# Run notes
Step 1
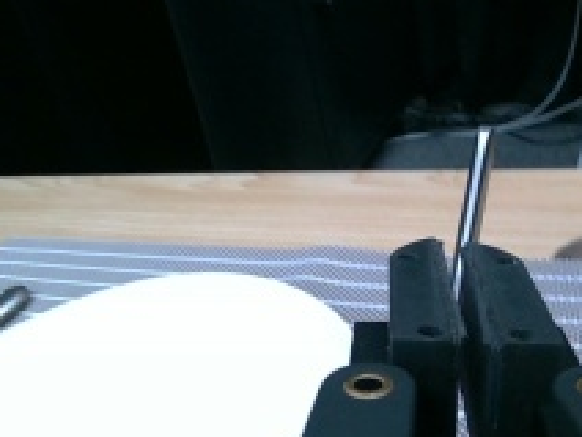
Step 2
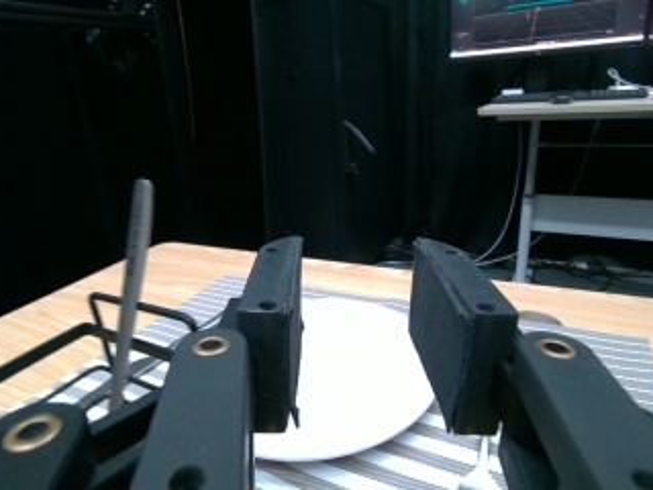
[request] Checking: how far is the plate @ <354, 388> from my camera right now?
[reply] 1.1 feet.
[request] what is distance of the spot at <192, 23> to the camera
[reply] 4.6 feet.
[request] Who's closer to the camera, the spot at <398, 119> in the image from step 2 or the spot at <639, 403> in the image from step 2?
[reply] The spot at <639, 403> in the image from step 2.
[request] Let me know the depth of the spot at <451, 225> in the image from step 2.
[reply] 6.8 feet.
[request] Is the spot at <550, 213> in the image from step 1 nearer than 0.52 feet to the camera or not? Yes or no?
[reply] No.
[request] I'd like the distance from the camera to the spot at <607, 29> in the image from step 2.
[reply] 4.7 feet.
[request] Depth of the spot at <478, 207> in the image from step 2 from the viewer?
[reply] 6.5 feet.
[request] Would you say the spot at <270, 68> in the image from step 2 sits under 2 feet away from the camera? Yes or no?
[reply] No.
